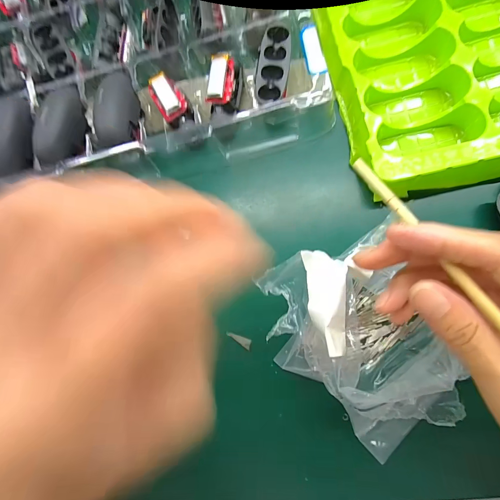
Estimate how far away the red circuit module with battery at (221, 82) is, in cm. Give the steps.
Edge pixels: (224, 53), (219, 105)
Real span ≈ 3.9 cm
Span in the image = sqrt((224 - 219)^2 + (105 - 53)^2) = 52 px
Focal length ≈ 310 px
Distance = focal length * real span / span in the image = 310 * 3.9 / 52 = 23.2 cm
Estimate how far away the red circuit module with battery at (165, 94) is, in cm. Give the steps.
Edge pixels: (155, 75), (180, 117)
Real span ≈ 3.8 cm
Span in the image = sqrt((180 - 155)^2 + (117 - 75)^2) = 49 px
Distance = focal length * real span / span in the image = 310 * 3.8 / 49 = 24.0 cm
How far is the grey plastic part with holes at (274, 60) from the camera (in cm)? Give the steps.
Edge pixels: (278, 26), (267, 102)
Real span ≈ 5.8 cm
Span in the image = sqrt((278 - 267)^2 + (102 - 26)^2) = 77 px
Distance = focal length * real span / span in the image = 310 * 5.8 / 77 = 23.4 cm
